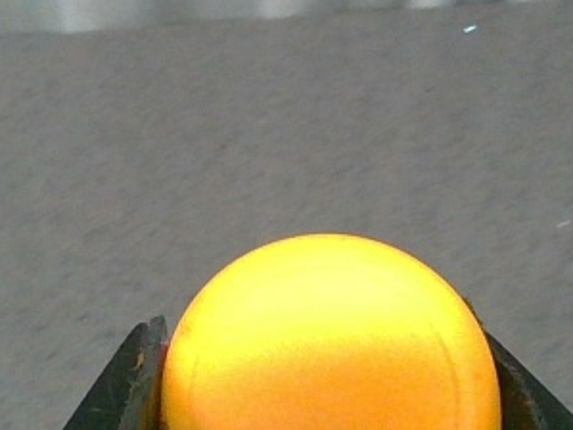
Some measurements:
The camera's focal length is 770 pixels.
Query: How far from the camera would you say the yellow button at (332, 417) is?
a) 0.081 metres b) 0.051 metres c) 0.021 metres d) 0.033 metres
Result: a)
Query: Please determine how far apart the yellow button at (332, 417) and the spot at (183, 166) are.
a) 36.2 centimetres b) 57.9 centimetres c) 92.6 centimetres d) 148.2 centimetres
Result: a)
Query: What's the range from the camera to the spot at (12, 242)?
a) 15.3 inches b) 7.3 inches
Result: a)
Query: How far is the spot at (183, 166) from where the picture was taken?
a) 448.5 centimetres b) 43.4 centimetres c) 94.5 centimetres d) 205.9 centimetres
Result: b)
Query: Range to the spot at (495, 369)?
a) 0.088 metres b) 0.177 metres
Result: a)
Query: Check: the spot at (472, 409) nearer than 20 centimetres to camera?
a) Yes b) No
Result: a)
